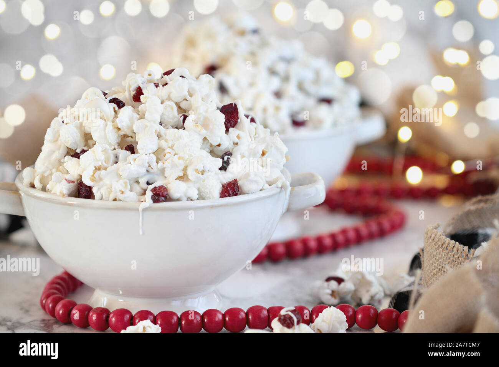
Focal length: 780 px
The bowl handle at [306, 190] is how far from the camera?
43.6 cm.

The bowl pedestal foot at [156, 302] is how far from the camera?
42.6 cm.

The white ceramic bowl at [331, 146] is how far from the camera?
59.7 cm.

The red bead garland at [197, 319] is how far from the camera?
41.5 cm.

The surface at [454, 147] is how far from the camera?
79.2 cm.

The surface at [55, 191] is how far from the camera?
39.8 cm.

